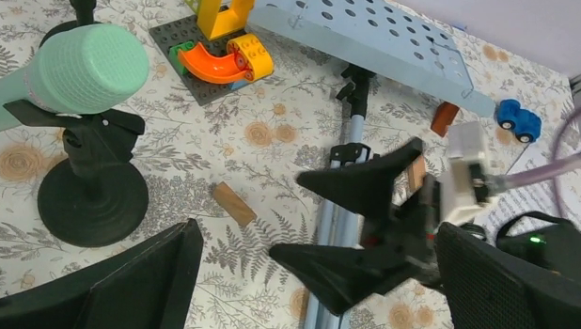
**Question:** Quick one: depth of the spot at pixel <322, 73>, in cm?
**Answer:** 65.8 centimetres

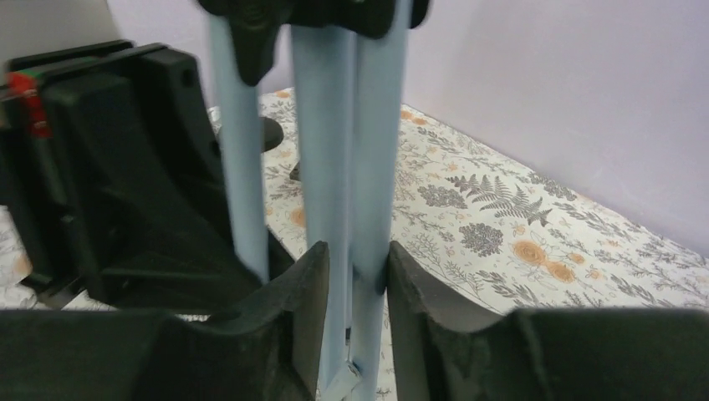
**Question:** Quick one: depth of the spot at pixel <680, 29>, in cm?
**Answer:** 40.4 centimetres

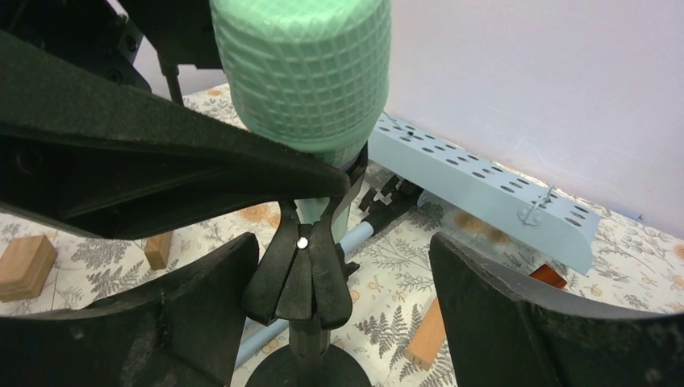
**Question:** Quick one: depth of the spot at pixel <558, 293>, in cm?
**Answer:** 8.3 centimetres

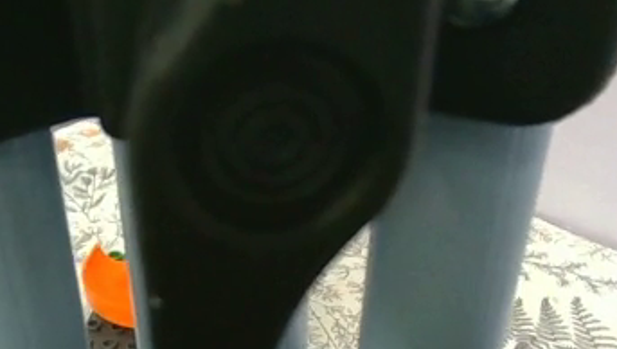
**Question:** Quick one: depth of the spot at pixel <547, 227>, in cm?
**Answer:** 59.2 centimetres

